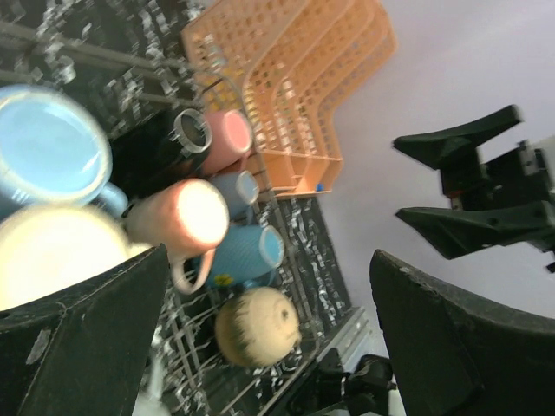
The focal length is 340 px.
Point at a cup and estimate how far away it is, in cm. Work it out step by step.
Pixel: (186, 217)
Edges: (155, 194), (213, 257)
Apparent size = √((213 - 155)² + (257 - 194)²) = 86 px
Real size ≈ 9.5 cm
Distance = focal length × real size / apparent size = 340 × 9.5 / 86 = 37.6 cm
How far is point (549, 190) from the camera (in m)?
0.294
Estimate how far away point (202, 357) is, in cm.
44.3
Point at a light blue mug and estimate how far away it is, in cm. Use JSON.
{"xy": [55, 147], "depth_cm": 26.9}
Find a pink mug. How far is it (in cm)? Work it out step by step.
Pixel: (231, 133)
Edges: (227, 110), (227, 165)
Apparent size = 165 - 110 = 55 px
Real size ≈ 7.2 cm
Distance = focal length × real size / apparent size = 340 × 7.2 / 55 = 44.5 cm
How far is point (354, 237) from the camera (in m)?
0.839
